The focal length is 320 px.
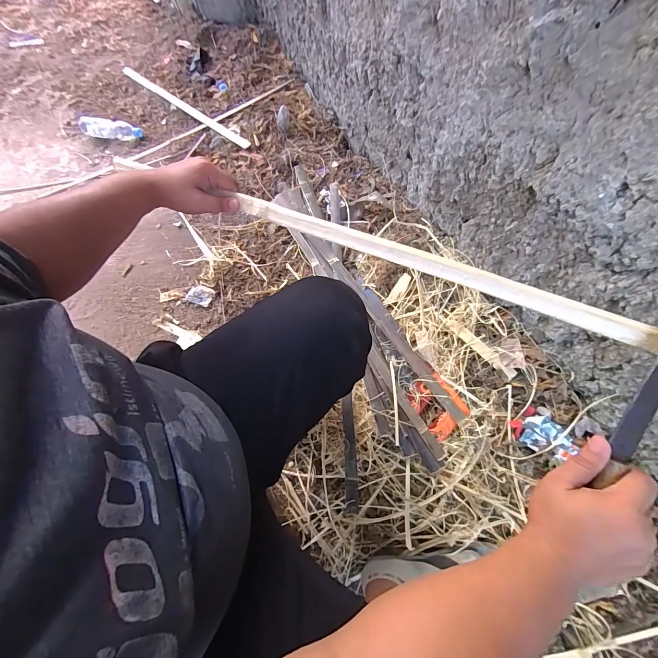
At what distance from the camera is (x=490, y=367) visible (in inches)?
28.38

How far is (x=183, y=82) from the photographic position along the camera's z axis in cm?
137.3

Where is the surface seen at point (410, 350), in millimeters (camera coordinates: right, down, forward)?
(187, 48, 727)

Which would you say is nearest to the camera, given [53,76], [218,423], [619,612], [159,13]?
[218,423]

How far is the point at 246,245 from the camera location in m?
1.043

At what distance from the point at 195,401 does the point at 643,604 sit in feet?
2.677

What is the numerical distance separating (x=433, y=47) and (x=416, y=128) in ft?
0.525

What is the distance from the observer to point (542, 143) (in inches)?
20.80

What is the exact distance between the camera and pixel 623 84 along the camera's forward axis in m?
0.409

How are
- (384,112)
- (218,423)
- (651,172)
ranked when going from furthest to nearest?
(384,112) → (651,172) → (218,423)

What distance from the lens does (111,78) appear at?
4.935 ft

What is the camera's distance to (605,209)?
18.72 inches

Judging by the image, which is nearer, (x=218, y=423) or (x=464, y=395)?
(x=218, y=423)

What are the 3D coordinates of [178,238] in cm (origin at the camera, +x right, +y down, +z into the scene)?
(-51.0, -30.7, 107.1)

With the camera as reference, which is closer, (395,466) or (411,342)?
(395,466)

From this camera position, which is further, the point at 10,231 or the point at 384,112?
the point at 384,112

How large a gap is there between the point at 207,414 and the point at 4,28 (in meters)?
2.776

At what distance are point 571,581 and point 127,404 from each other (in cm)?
41.0

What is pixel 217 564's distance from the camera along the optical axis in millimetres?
288

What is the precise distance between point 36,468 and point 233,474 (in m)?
0.177

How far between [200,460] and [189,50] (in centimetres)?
178.7

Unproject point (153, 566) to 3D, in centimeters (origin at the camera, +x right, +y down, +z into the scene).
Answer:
(-11.9, 16.1, 21.5)

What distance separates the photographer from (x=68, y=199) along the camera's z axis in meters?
0.381
